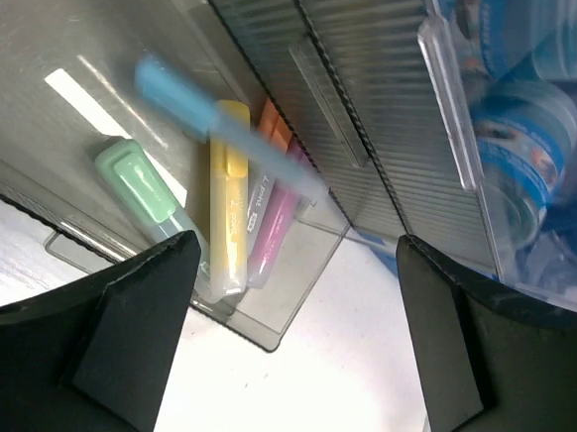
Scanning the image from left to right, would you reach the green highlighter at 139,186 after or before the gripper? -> before
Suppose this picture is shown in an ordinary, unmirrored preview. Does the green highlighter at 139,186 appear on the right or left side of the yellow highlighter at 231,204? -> left
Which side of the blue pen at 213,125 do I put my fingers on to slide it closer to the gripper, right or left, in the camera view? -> left
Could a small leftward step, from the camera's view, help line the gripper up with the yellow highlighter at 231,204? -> yes
